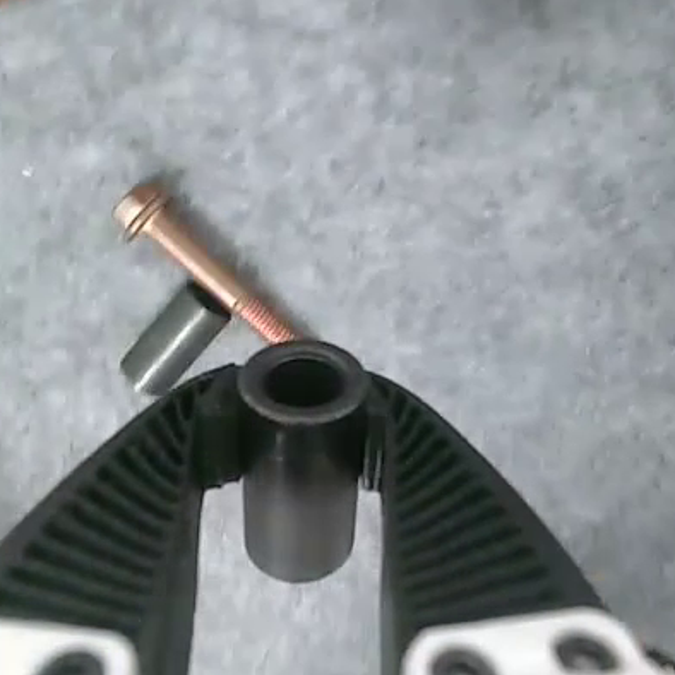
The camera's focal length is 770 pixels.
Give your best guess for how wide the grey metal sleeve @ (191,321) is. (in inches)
0.7 in, roughly.
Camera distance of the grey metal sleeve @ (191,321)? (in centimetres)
About 23.3 cm.
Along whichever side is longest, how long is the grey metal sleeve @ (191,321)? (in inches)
I'd put the grey metal sleeve @ (191,321) at 1.5 in.
